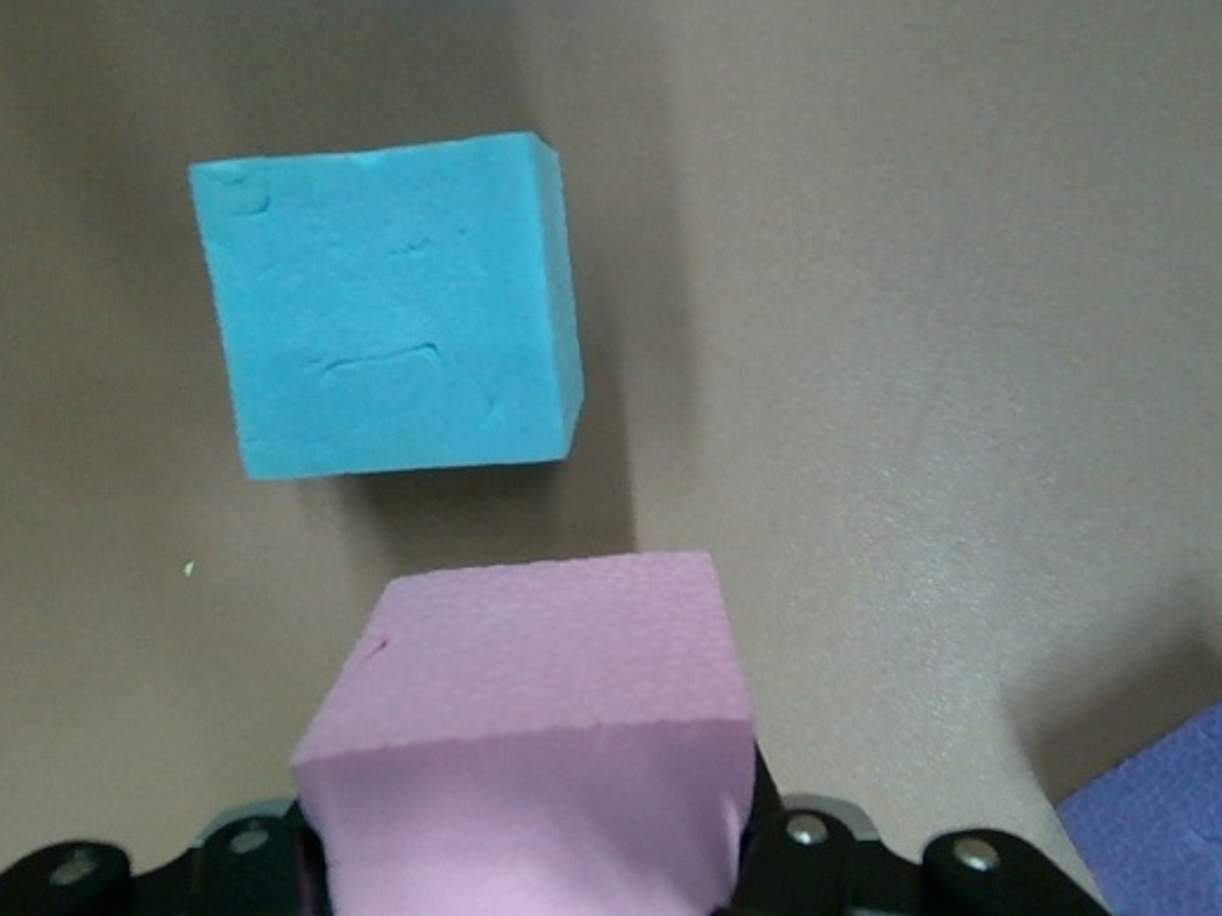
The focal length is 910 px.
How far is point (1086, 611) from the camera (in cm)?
22.6
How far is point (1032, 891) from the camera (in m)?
0.099
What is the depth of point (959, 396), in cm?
21.7
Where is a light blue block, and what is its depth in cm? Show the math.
Pixel: (396, 300)
Edge pixels: (374, 151), (404, 468)
Size in pixels = √((404 − 374)² + (468 − 151)²) = 318 px
Physical size ≈ 5.7 cm
Depth = focal length × physical size / size in pixels = 910 × 5.7 / 318 = 16.3 cm
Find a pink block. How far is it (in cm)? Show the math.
Pixel: (526, 752)
Edge pixels: (295, 761), (752, 761)
Size in pixels = 752 − 295 = 457 px
Physical size ≈ 5.9 cm
Depth = focal length × physical size / size in pixels = 910 × 5.9 / 457 = 11.7 cm
